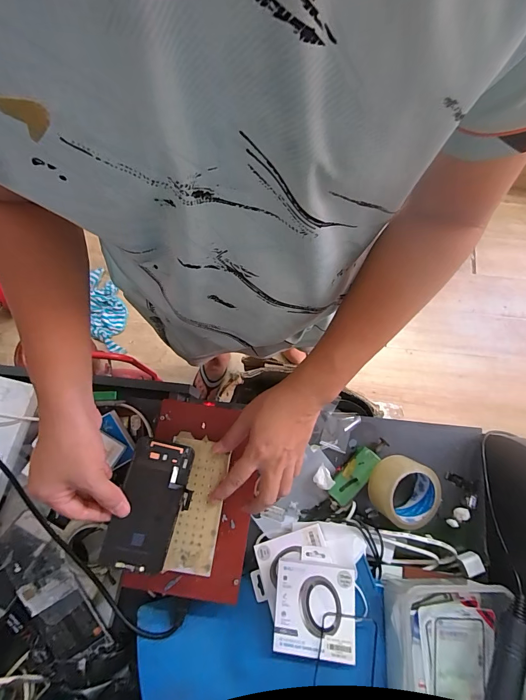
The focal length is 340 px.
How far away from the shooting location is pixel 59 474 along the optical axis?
34.2 cm

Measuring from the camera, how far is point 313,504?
57.1cm

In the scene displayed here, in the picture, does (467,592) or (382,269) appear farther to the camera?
(467,592)

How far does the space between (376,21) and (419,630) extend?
2.003 feet

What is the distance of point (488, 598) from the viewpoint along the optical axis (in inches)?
20.00

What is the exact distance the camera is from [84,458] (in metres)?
0.352

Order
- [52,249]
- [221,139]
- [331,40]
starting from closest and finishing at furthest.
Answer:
[331,40], [221,139], [52,249]

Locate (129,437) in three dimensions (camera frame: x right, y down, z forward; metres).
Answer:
(-0.221, 0.145, 0.570)

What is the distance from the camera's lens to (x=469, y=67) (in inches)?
6.39

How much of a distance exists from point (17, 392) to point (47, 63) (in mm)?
492

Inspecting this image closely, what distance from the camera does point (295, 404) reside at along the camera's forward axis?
1.326 feet

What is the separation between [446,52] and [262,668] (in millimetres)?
648

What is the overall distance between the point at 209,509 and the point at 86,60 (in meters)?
0.445

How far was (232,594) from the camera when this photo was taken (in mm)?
468

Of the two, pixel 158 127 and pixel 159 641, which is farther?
pixel 159 641

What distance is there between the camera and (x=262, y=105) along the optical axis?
0.177 metres

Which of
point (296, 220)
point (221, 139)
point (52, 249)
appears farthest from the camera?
point (52, 249)

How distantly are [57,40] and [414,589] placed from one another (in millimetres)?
630

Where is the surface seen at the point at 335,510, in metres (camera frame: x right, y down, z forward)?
(0.119, 0.264, 0.567)

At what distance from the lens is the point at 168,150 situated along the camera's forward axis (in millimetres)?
189

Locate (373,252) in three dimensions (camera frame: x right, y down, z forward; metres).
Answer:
(0.124, -0.109, 0.387)

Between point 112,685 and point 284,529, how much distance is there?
1.014 ft

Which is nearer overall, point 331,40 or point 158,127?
point 331,40
